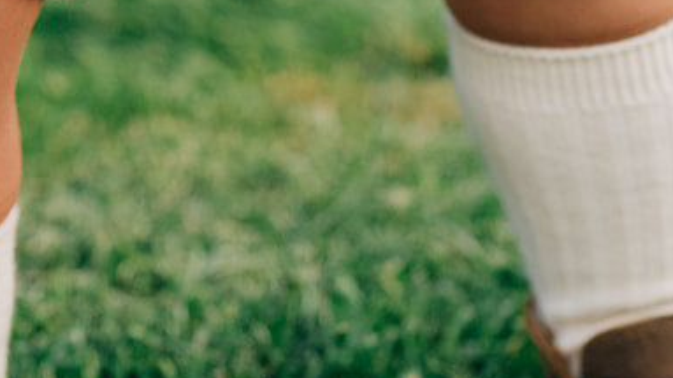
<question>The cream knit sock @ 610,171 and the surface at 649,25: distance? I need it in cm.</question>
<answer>4.7 centimetres</answer>
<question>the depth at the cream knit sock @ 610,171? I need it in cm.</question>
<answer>95.0 centimetres</answer>
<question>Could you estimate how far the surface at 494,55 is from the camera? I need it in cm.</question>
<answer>95.9 centimetres</answer>
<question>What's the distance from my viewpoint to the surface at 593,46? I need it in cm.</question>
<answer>94.3 centimetres</answer>
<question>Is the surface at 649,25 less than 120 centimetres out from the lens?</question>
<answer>yes</answer>
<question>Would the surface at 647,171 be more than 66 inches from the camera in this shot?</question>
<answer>no</answer>
